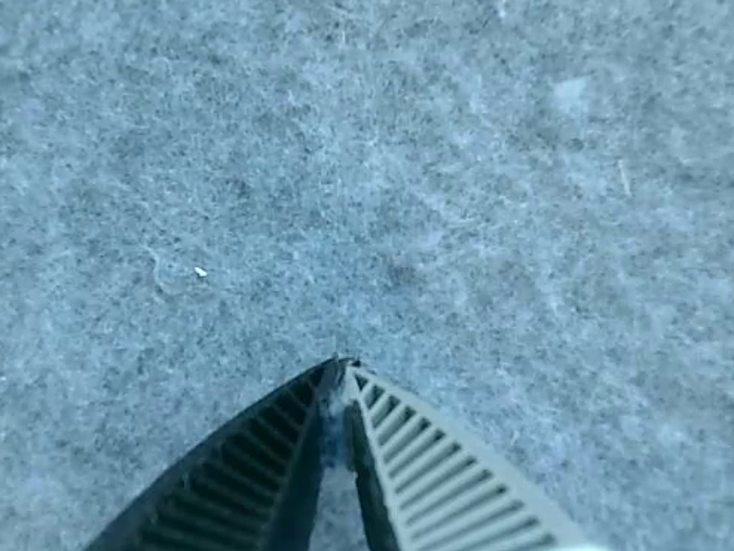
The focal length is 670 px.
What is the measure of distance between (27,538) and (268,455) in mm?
71

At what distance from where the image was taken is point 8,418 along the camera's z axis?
5.63 inches

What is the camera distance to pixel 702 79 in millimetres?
124

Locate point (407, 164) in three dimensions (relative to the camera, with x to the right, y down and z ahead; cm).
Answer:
(0.8, -2.2, 13.1)

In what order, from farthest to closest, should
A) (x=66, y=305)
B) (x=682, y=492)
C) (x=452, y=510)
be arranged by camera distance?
(x=66, y=305) → (x=682, y=492) → (x=452, y=510)

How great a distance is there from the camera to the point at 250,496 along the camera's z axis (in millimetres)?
96

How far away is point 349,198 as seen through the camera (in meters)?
0.13

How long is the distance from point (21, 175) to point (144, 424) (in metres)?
0.06

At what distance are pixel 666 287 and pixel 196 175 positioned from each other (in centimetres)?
9.5

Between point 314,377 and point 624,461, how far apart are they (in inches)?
2.33

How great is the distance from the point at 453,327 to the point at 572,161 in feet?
0.13

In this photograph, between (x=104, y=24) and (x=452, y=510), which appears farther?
(x=104, y=24)

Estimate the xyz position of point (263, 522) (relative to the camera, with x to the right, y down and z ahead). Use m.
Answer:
(-0.014, 0.033, 0.091)

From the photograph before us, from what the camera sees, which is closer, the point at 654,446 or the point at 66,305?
the point at 654,446

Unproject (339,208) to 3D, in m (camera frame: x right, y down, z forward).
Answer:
(-0.005, -0.013, 0.133)

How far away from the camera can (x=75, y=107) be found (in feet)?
0.47

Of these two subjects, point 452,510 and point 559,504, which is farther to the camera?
point 559,504

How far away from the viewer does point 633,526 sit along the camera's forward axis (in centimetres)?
12.2

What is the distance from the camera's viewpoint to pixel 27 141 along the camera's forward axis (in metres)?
0.15

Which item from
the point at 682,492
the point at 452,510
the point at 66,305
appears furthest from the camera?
the point at 66,305

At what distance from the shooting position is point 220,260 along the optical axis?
0.451ft

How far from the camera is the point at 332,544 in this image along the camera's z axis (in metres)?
0.13

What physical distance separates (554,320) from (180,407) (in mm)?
77
